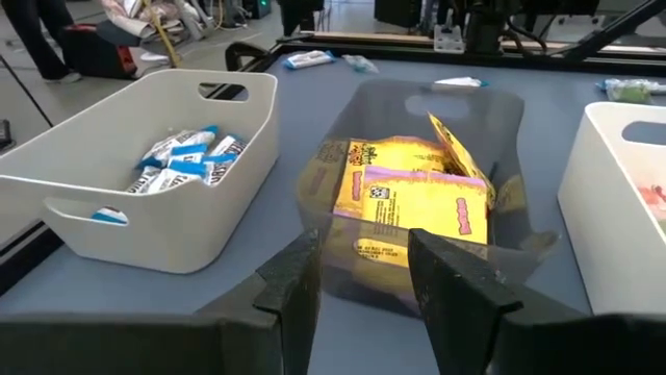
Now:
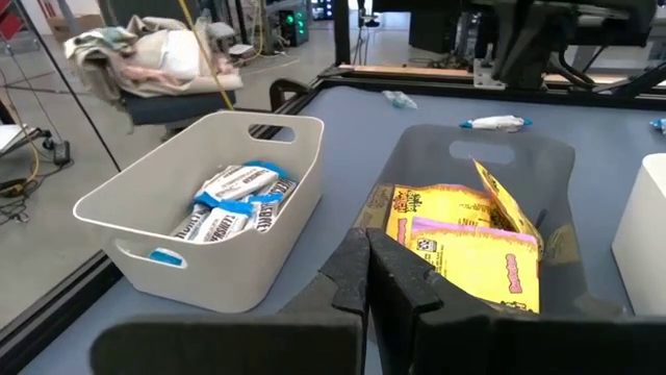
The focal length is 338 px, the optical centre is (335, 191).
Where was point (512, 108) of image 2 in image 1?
[470, 72]
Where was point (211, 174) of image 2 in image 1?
[162, 137]
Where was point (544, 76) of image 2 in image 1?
[501, 40]
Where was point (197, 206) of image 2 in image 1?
[146, 168]
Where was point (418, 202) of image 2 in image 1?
[373, 155]
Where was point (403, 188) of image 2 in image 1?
[358, 141]
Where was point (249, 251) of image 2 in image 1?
[196, 204]
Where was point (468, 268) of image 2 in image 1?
[420, 212]
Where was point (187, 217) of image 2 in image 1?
[136, 180]
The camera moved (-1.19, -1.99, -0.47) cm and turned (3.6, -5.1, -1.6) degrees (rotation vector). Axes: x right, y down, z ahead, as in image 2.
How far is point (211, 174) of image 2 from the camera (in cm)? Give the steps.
In image 1: (162, 137)
Lens distortion: small
Without the rotation = (162, 137) rotated by (-3.6, 5.1, 1.6) degrees = (201, 156)
Shift in y = 156 − 174 = -18 px
Pixels from centre = 156 − 191 = -35 px
Depth = (focal length × move down − pixels from centre × move ahead) / shift = (338 × (-1.99) − (-35) × (-0.47)) / (-18) = (-672.62 − 16.45) / (-18) = -689.07 / (-18) = 38.3 cm
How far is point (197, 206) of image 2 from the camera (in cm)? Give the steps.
In image 1: (146, 168)
Lens distortion: small
Without the rotation = (146, 168) rotated by (-3.6, 5.1, 1.6) degrees = (185, 185)
Shift in y = 185 − 206 = -21 px
Pixels from centre = 185 − 191 = -6 px
Depth = (focal length × move down − pixels from centre × move ahead) / shift = (338 × (-1.99) − (-6) × (-0.47)) / (-21) = (-672.62 − 2.82) / (-21) = -675.44 / (-21) = 32.2 cm
